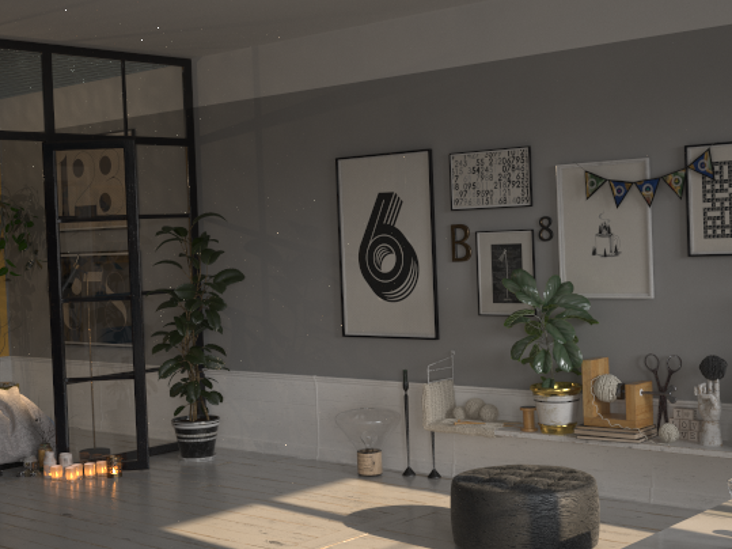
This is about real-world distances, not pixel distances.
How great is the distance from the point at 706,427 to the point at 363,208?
2773 millimetres

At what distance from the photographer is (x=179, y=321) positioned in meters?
8.43

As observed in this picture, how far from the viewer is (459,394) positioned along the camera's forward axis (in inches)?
306

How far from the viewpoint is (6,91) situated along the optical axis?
313 inches

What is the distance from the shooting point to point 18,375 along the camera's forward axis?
10953 millimetres

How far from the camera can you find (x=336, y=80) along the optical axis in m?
8.30

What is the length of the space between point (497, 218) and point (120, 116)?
2983 millimetres

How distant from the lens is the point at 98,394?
8283 mm

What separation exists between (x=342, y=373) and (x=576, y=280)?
1977mm

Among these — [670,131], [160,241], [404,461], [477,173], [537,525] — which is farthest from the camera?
[160,241]

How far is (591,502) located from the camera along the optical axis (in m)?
5.88

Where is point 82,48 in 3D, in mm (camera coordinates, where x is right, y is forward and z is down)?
(-2018, 8434, -1609)

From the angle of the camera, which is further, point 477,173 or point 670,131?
point 477,173

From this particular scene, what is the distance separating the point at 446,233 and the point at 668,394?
1848mm

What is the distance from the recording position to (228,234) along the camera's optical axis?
9.06 metres

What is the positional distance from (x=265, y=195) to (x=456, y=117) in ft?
5.84

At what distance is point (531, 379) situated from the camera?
741 cm

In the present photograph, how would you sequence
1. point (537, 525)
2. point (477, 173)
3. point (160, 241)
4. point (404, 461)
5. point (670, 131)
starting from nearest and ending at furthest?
point (537, 525), point (670, 131), point (477, 173), point (404, 461), point (160, 241)

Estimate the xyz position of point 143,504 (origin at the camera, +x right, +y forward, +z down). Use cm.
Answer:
(-135, 725, 140)

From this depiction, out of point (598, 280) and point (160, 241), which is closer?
point (598, 280)

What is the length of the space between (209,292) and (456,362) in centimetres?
188

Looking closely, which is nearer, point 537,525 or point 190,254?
point 537,525

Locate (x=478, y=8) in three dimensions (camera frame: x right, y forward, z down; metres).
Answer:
(0.70, 7.52, -1.65)
